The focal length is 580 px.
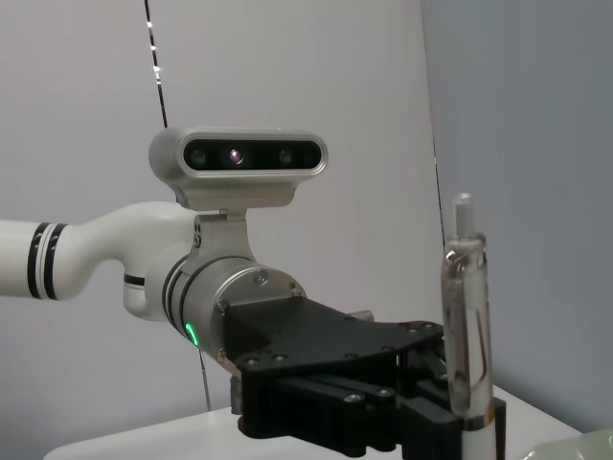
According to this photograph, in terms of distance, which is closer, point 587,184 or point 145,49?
point 587,184

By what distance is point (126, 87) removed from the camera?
29.95 inches

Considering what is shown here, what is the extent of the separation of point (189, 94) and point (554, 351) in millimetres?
567

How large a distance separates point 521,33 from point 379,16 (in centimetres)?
24.4

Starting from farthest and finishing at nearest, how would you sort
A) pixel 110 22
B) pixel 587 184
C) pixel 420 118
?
pixel 420 118 > pixel 110 22 > pixel 587 184

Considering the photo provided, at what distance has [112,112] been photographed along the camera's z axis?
29.90 inches

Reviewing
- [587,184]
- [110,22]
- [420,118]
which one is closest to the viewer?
[587,184]

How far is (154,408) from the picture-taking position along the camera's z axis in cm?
82.1

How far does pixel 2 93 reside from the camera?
0.72 meters

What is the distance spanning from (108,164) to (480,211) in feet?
1.65

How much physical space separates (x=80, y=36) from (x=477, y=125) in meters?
0.52

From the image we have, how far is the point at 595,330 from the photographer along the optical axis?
62.6cm

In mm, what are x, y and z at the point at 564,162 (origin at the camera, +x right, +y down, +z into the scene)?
(270, -74, 629)

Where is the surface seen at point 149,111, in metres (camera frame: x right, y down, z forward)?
(-0.216, -0.159, 0.772)

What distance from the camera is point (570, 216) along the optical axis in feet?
2.08

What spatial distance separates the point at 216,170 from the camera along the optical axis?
283 mm

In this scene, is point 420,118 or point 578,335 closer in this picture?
point 578,335

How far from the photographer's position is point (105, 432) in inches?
31.72

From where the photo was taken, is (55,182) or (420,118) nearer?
(55,182)

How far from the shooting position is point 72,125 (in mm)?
748

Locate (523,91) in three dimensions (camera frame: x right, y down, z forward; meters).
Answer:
(0.243, -0.162, 0.675)

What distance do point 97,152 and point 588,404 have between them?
669 millimetres

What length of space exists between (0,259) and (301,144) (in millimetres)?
258
